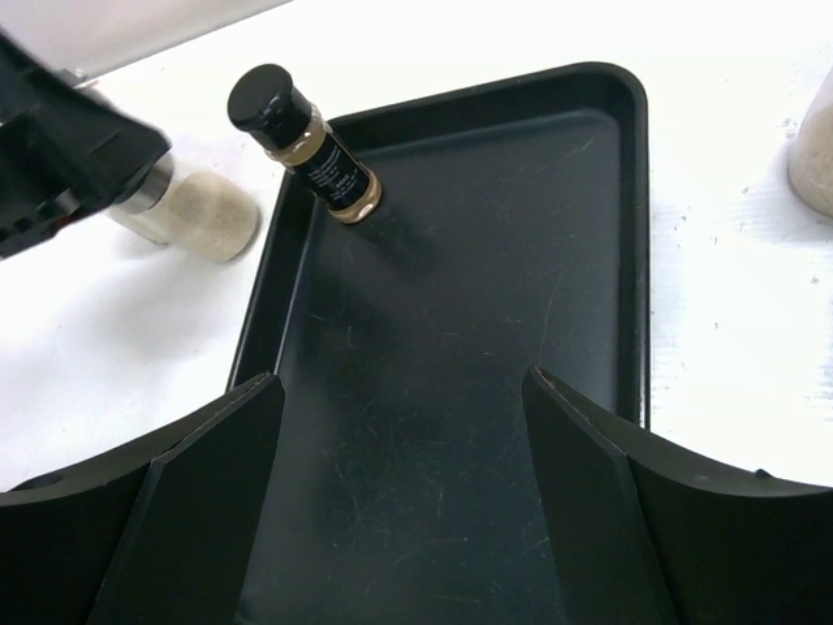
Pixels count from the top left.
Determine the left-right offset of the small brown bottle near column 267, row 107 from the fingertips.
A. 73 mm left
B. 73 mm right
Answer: A. 73 mm left
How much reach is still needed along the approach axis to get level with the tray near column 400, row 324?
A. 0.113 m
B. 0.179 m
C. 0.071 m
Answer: A. 0.113 m
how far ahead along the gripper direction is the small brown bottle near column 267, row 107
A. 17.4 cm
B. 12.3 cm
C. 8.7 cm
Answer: A. 17.4 cm
